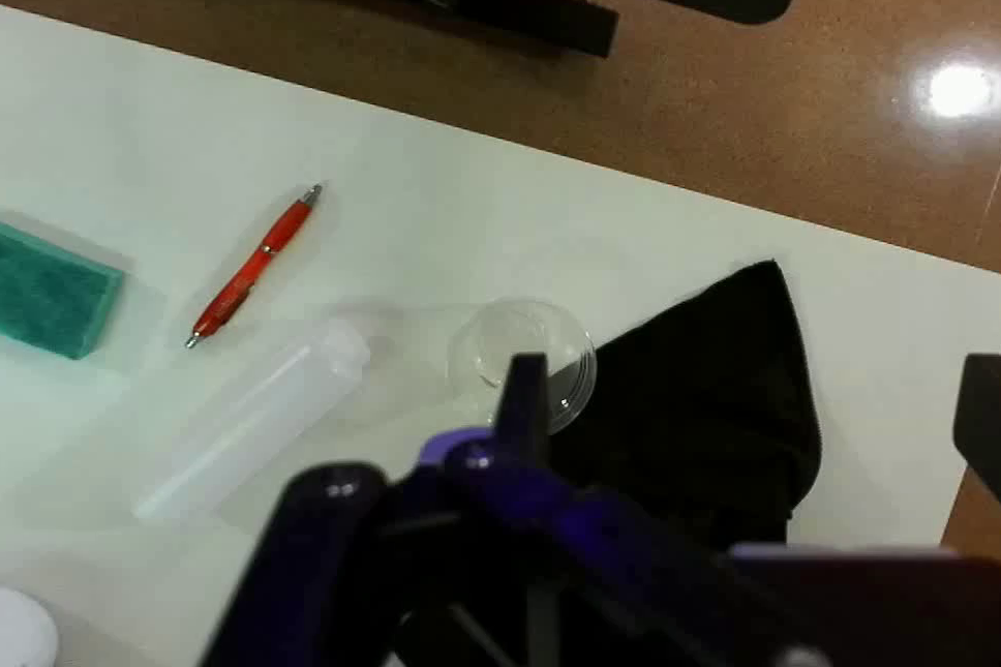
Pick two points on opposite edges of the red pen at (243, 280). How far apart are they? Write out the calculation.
Physical size: about 13.9 cm
Opposite edges: (190, 348), (321, 185)
Apparent size = sqrt((321 - 190)^2 + (348 - 185)^2) = 209 px
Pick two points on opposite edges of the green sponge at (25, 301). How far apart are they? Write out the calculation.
Physical size: about 6.1 cm
Opposite edges: (11, 336), (49, 243)
Apparent size = sqrt((49 - 11)^2 + (336 - 243)^2) = 100 px
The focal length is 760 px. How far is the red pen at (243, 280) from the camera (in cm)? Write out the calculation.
Distance from the camera = focal length * physical size / apparent size = 760 * 13.9 / 209 = 50.5 cm
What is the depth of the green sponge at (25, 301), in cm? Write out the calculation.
Distance from the camera = focal length * physical size / apparent size = 760 * 6.1 / 100 = 46.4 cm
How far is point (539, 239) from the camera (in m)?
0.547
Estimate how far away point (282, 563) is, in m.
0.091
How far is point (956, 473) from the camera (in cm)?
67.1
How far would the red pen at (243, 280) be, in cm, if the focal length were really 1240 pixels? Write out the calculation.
Distance from the camera = focal length * physical size / apparent size = 1240 * 13.9 / 209 = 82.5 cm
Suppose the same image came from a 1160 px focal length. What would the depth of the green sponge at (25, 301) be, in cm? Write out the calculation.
Distance from the camera = focal length * physical size / apparent size = 1160 * 6.1 / 100 = 70.8 cm
